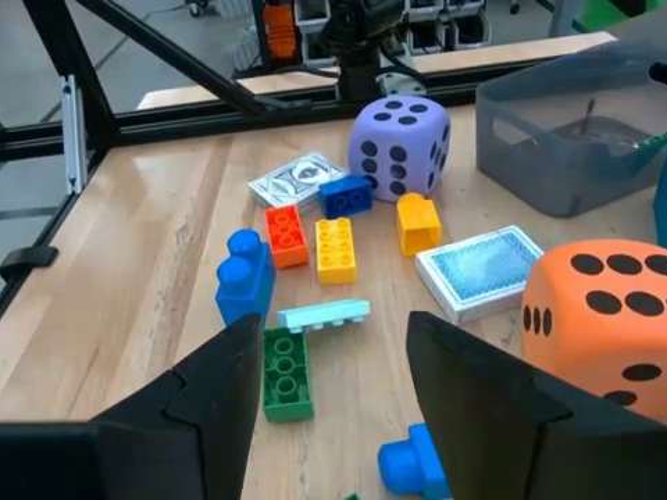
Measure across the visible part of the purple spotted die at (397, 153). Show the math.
Real span ≈ 10.7 cm
Opposite edges: (392, 202), (404, 94)
Span in the image = √((404 − 392)² + (202 − 94)²) = 109 px
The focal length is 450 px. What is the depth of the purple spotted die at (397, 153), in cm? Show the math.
Depth = focal length × real span / span in the image = 450 × 10.7 / 109 = 44.2 cm
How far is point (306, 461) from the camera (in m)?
0.28
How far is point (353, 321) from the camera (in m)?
0.35
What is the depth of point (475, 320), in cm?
33.8
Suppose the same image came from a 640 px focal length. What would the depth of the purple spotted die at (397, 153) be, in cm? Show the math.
Depth = focal length × real span / span in the image = 640 × 10.7 / 109 = 62.8 cm
